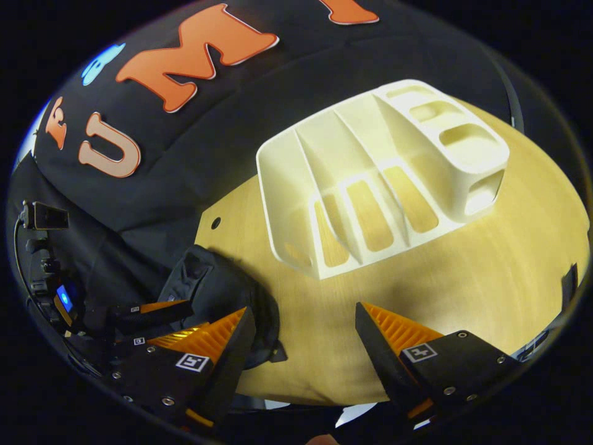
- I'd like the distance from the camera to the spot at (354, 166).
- Depth: 38 centimetres.
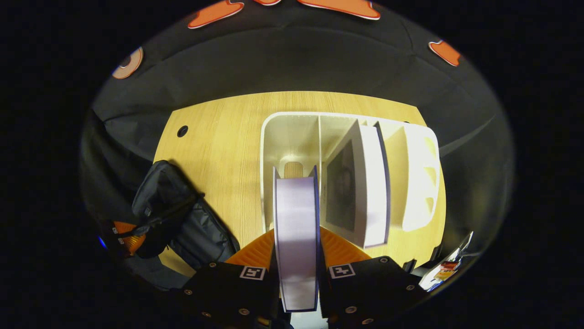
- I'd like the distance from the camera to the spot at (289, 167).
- Depth: 36 centimetres.
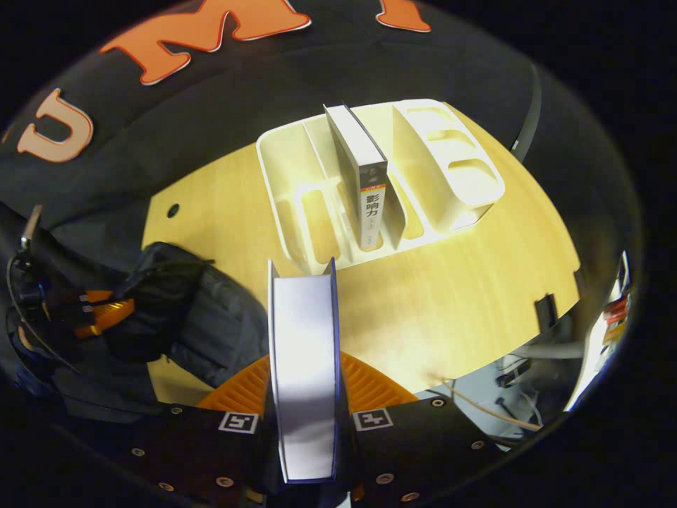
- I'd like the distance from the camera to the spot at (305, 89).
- Depth: 41 centimetres.
